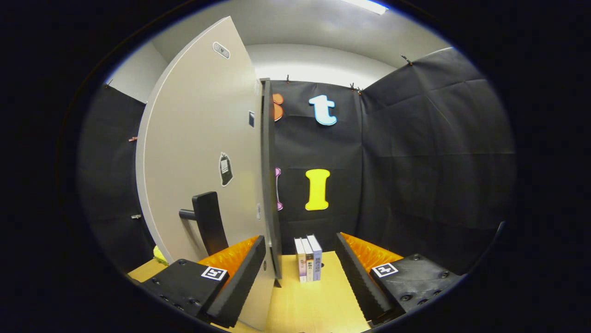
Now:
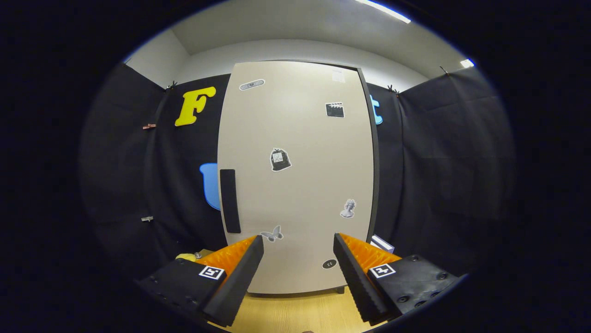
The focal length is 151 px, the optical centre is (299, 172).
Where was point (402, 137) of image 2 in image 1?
[361, 135]
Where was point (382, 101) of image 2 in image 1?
[340, 101]
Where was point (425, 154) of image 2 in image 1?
[386, 152]
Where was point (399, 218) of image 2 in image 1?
[361, 222]
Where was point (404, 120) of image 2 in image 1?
[364, 118]
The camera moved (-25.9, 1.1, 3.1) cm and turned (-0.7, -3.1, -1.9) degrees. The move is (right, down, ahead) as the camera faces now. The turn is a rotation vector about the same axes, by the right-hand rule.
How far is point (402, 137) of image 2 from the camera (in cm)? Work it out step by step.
In image 1: (361, 135)
Lens distortion: too large to triangulate
Estimated depth ≈ 88.6 cm
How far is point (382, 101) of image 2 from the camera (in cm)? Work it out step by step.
In image 1: (340, 101)
Lens distortion: too large to triangulate
Estimated depth ≈ 87.4 cm
